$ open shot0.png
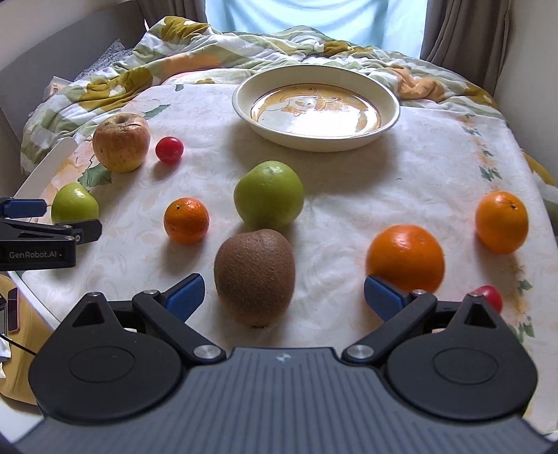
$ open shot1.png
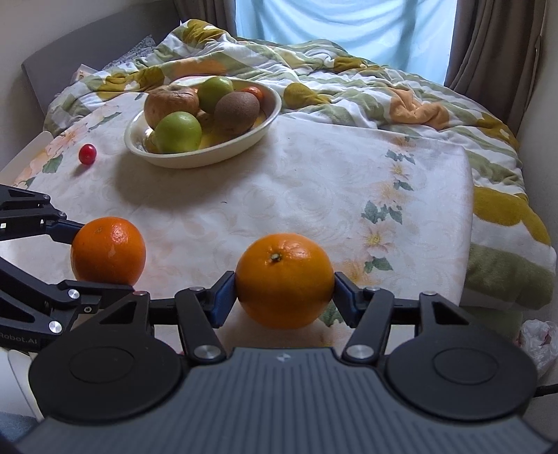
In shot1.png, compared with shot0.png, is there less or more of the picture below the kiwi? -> more
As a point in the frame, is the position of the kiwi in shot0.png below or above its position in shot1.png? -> below
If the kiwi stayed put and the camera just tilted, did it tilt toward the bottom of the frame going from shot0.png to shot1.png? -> yes
